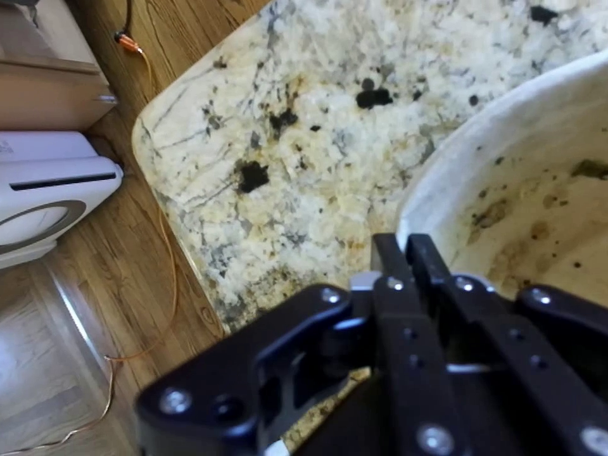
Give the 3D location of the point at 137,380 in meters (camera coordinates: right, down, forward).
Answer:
(-0.603, 0.554, 1.710)

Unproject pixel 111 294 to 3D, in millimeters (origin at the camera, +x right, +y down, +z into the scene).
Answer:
(-679, 235, 1670)

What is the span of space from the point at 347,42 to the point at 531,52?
0.08 m

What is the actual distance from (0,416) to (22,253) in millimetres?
1003

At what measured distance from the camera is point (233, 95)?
0.826 feet

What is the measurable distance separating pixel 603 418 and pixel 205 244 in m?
0.23

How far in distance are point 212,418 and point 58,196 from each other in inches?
54.65

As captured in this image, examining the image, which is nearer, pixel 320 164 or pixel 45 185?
pixel 320 164

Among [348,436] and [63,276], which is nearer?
[348,436]

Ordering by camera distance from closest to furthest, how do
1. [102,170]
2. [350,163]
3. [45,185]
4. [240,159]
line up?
[350,163]
[240,159]
[45,185]
[102,170]

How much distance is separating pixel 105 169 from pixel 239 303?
1325 millimetres

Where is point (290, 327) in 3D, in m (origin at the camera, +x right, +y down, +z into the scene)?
(-0.003, 0.023, 0.107)

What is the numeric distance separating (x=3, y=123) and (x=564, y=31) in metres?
1.37

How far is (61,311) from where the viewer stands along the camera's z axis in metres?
1.82

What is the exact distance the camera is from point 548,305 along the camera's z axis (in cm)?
11.6

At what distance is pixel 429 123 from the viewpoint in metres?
0.21

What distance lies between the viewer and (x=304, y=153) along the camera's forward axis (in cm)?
24.2

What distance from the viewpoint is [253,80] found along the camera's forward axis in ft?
0.80

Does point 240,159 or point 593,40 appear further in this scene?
point 240,159

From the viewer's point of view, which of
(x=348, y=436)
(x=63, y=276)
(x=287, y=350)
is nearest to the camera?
(x=348, y=436)

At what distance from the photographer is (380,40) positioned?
0.21 metres

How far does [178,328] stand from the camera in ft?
5.12

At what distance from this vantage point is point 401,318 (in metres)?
0.10
